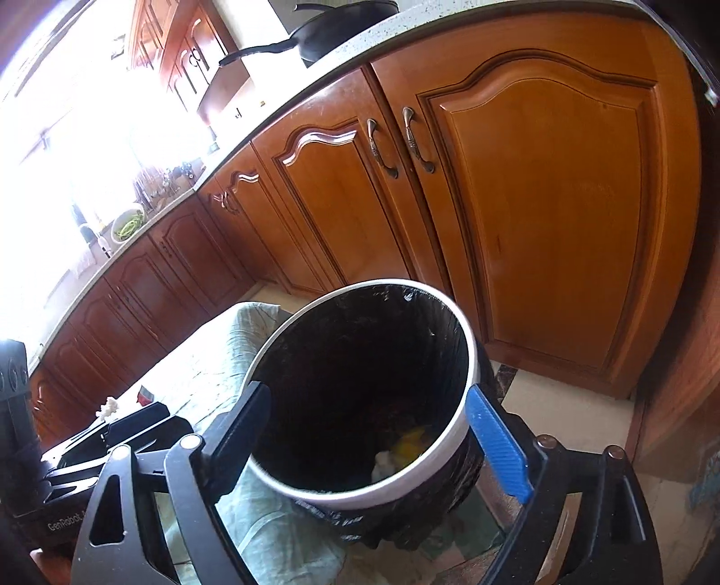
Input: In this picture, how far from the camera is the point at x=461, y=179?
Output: It's roughly 360 mm from the lens.
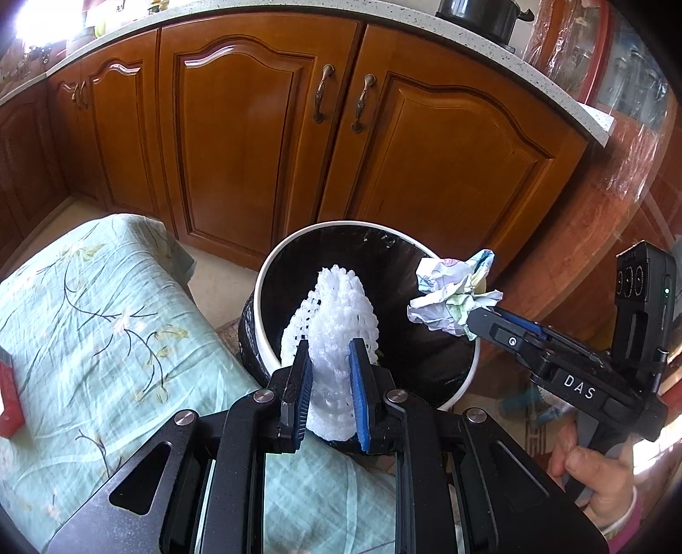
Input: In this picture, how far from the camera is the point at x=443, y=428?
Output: It's roughly 66 mm from the lens.
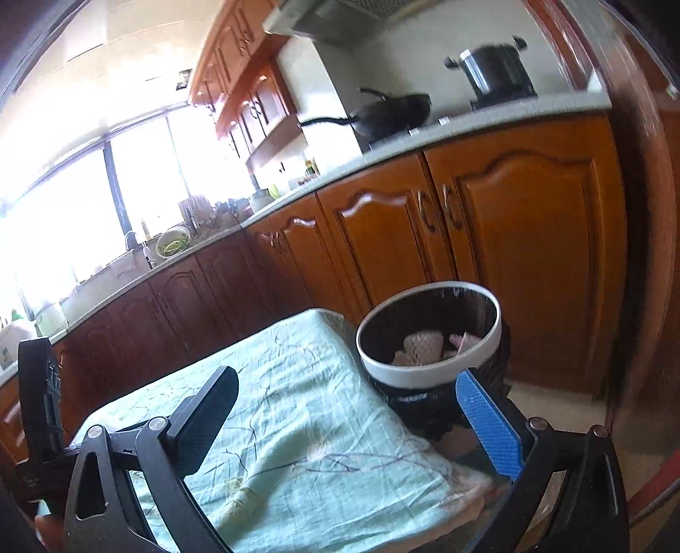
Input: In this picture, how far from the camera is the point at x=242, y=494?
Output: It's roughly 178 mm from the lens.
